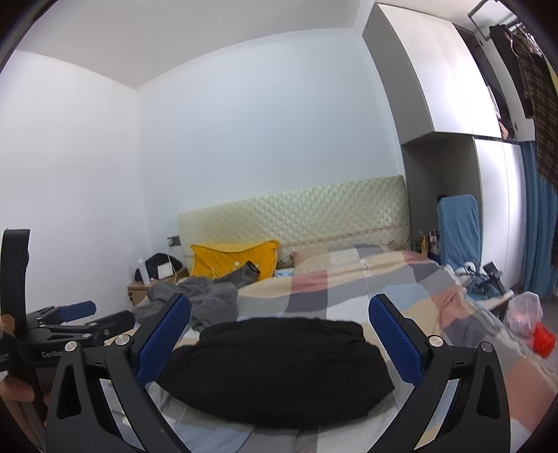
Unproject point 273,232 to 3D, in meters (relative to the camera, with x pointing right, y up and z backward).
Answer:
(-0.025, -0.005, -1.492)

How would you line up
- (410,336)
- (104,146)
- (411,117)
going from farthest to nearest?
(104,146)
(411,117)
(410,336)

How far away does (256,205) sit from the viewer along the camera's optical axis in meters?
1.50

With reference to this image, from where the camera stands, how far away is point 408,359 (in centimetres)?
6.7

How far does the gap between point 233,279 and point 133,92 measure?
2.16 meters

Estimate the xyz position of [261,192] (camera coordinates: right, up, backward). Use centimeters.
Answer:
(-11.8, 28.8, -154.9)

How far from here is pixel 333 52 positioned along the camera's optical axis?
1243 millimetres

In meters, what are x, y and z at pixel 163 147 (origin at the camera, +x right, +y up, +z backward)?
(-1.013, 0.757, -1.608)

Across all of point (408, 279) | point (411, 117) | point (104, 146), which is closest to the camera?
point (408, 279)

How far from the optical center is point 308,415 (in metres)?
0.30

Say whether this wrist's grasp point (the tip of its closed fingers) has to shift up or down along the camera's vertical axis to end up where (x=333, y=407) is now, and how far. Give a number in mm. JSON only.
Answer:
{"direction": "down", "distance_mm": 305}

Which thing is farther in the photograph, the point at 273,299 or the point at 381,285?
the point at 273,299

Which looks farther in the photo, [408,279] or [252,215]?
[252,215]

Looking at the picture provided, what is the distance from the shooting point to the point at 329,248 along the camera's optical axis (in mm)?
1364

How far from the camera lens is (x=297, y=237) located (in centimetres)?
147.1

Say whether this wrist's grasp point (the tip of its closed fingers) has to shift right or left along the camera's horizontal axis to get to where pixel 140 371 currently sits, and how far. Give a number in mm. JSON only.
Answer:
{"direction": "left", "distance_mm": 56}

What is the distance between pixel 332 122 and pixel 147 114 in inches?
67.18

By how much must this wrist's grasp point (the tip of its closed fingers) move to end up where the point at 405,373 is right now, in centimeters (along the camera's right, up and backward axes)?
(5.5, -2.5, 6.3)

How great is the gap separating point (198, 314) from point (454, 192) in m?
1.79

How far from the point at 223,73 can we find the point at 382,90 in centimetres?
131.2

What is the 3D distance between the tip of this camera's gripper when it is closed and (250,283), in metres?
1.11

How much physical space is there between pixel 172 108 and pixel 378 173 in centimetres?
181.8

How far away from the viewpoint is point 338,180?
4.775 feet

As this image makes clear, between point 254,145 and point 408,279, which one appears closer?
point 408,279

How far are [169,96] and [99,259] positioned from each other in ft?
5.05

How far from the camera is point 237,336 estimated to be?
49.2 centimetres

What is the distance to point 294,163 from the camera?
4.868 feet
